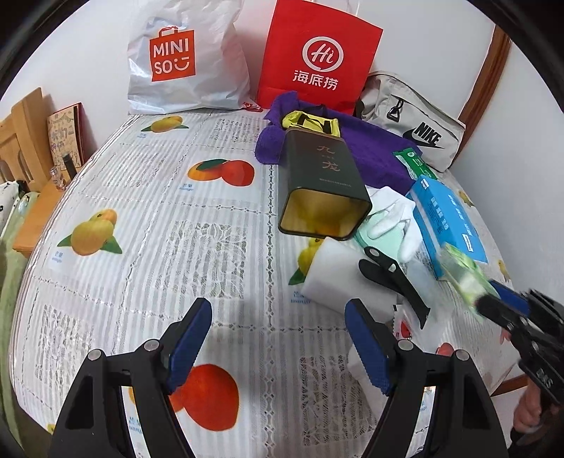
| line length the surface at (271, 378) to the surface at (253, 375) | 1.4cm |
| more distant of the surface at (144, 265) / the surface at (402, 93) | The surface at (402, 93) |
| the surface at (313, 413) distance from lens | 12.7cm |
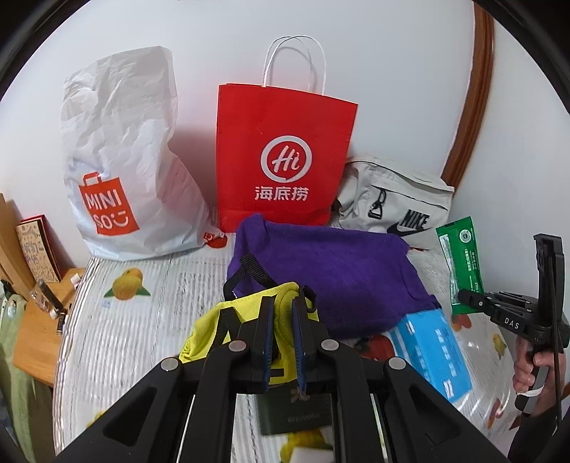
| line length the surface at (265, 162) to the surface at (129, 240) | 24.9cm |
| more distant of the surface at (206, 339) / the surface at (363, 123) | The surface at (363, 123) |
| the surface at (179, 73) distance from lens | 27.8cm |
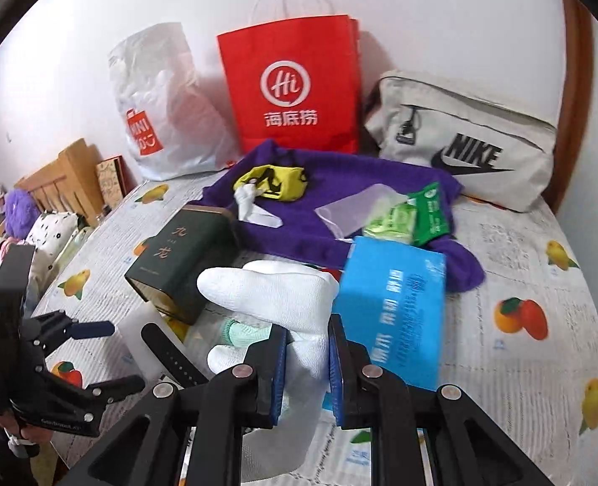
| line length the surface at (215, 358) to the surface at (292, 183) | 29.5cm |
| more distant of the surface at (215, 358) / the surface at (292, 183) | The surface at (292, 183) |
| the surface at (216, 397) distance from lens | 6.2cm |
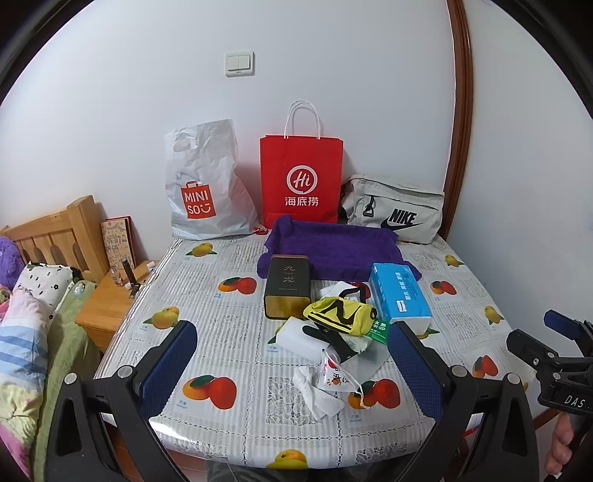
| line length the surface at (244, 417) to the surface at (145, 300) | 33.0cm |
| more distant of the surface at (235, 426) / the surface at (466, 303) | The surface at (466, 303) |
| the surface at (248, 392) distance from lens | 28.7cm |
